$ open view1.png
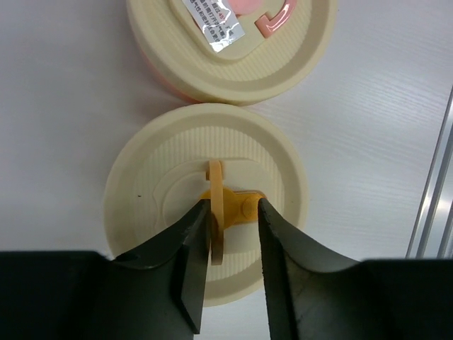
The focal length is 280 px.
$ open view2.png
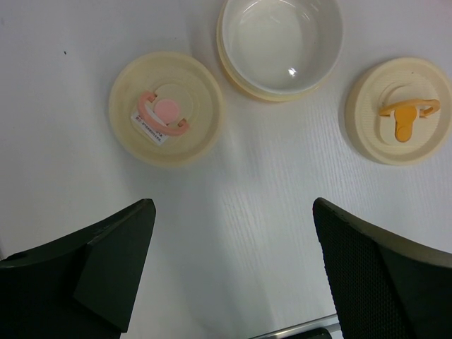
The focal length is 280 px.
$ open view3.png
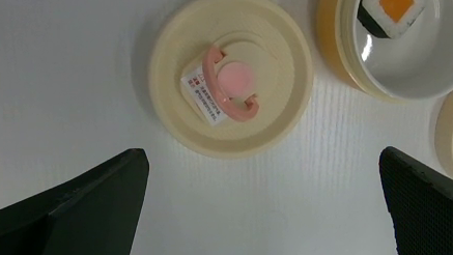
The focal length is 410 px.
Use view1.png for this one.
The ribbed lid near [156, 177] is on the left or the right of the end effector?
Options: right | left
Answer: left
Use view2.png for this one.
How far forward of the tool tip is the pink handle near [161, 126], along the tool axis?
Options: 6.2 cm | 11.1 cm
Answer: 11.1 cm
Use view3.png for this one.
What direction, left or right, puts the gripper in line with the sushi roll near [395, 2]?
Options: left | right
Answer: right
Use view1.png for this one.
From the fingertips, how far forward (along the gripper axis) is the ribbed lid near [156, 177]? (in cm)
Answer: 0.8 cm.
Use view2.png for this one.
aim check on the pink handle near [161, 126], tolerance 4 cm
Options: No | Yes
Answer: No
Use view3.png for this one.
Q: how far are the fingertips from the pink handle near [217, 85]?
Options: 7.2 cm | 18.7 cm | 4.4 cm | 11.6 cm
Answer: 11.6 cm
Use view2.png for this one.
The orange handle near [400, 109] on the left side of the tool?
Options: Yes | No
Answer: No
